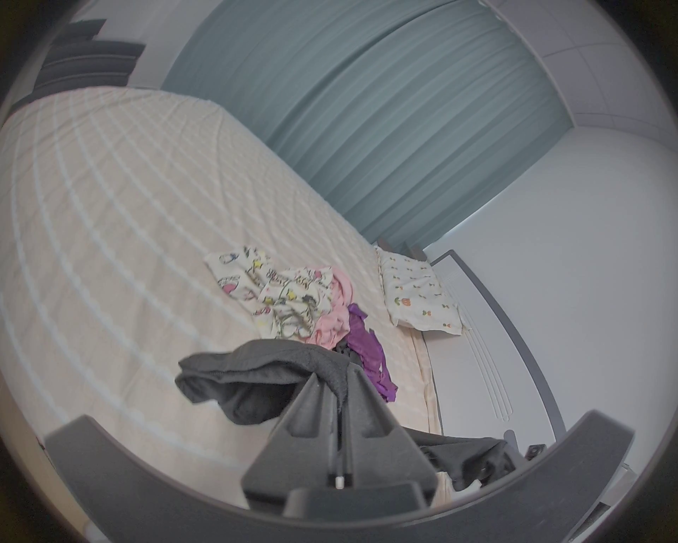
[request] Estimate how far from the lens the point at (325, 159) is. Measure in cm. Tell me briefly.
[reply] The point at (325, 159) has a depth from the camera of 133 centimeters.
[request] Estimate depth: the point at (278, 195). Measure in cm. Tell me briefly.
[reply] The point at (278, 195) appears at a camera distance of 73 centimeters.
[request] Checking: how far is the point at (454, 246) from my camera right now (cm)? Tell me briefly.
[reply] From where the picture was taken, the point at (454, 246) is about 129 centimeters away.
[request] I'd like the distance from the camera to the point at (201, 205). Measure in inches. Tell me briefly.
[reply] The distance between the lens and the point at (201, 205) is 15 inches.
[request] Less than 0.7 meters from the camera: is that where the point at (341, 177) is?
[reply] No
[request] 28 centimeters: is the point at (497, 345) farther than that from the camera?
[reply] Yes
